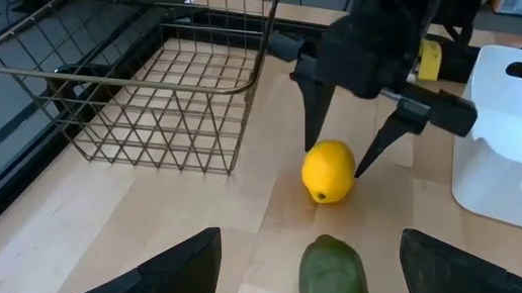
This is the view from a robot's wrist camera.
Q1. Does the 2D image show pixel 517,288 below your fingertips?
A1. Yes.

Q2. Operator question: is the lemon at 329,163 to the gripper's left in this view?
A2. No.

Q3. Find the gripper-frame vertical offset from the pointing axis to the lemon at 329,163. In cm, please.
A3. Down by 2.7 cm.

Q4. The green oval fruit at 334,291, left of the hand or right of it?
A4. Right.

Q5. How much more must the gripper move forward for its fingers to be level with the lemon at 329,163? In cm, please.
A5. 19.1 cm.

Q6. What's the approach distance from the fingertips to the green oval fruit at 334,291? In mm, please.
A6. 92 mm.

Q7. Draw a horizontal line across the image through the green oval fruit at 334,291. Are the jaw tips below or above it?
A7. Above.

